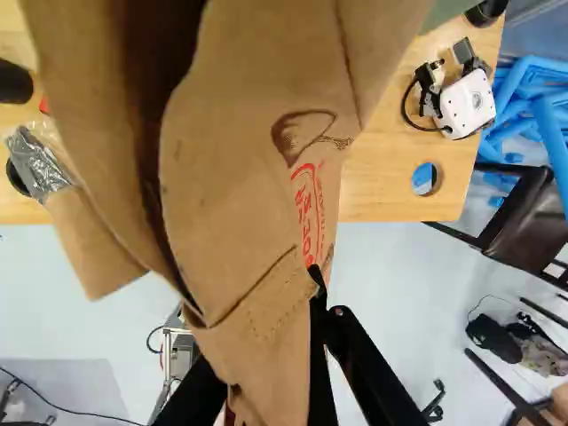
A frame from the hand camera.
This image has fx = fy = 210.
> Estimate, in the real 3D scene, the distance from the surface at column 446, row 244 to the surface at column 519, row 167. Give it in m.
0.61
> I'd like to know the distance between the surface at column 511, row 311 and the surface at column 145, row 323. Give it in m.
2.68
> Determine whether the surface at column 519, row 167 or the surface at column 511, row 311 is closer to the camera.
surface at column 519, row 167
> Depth check: which is nearer the camera, the surface at column 493, row 394 or the surface at column 145, row 323?
surface at column 145, row 323
> Find which of the surface at column 492, row 221 and the surface at column 446, row 244 lies farther from the camera.
surface at column 446, row 244
> Depth to the surface at column 116, row 366, please. Give it in m.
1.37
> Could you work out the distance between the surface at column 492, row 221 and the surface at column 116, row 366? Give it in m.
2.31
